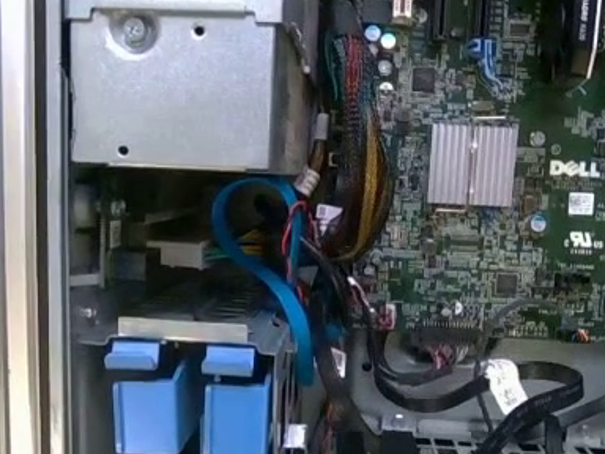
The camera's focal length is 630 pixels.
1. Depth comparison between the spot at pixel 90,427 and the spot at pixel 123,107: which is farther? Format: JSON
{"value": "spot at pixel 90,427"}
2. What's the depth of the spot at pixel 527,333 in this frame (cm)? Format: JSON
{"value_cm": 33.2}
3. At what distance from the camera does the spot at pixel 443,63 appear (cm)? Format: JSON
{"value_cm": 32.3}
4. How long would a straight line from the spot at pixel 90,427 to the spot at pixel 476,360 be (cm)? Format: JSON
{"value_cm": 19.8}
